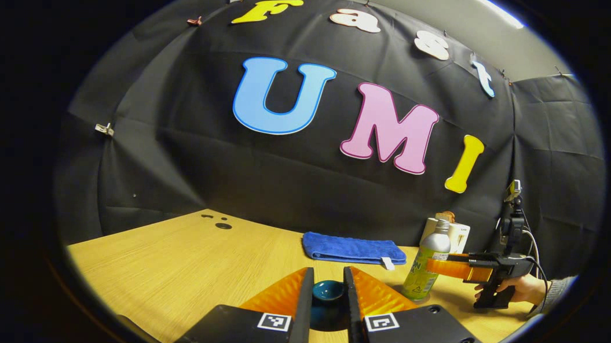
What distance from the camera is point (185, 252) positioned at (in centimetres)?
28.9

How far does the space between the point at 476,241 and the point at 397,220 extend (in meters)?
0.568

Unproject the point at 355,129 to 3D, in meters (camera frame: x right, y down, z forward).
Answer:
(0.175, -0.172, 0.639)

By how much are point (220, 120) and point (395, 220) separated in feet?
2.621

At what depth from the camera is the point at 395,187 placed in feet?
2.144

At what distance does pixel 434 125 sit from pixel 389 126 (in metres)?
0.237

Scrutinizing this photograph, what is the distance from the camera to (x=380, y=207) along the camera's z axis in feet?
2.157

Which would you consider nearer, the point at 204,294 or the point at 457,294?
the point at 204,294

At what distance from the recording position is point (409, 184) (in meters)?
0.652

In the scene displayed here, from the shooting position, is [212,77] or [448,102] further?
[448,102]

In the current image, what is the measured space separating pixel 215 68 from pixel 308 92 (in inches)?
16.40

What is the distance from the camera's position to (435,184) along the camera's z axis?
64.8 cm

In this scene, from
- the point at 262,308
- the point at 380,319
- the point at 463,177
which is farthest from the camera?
the point at 463,177

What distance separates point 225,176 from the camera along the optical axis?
64.9cm

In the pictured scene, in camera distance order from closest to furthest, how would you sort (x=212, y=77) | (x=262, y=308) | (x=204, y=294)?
(x=262, y=308), (x=204, y=294), (x=212, y=77)

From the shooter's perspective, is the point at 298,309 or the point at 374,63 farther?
the point at 374,63

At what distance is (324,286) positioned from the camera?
0.113m

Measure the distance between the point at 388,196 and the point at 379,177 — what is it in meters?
0.094

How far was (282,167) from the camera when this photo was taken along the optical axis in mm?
647

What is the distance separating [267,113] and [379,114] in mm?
407

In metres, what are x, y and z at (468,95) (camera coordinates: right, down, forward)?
(0.847, -0.506, 0.640)

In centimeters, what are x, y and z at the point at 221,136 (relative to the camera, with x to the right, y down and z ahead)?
(-30.6, -14.7, 62.0)

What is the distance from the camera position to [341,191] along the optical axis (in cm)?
65.5
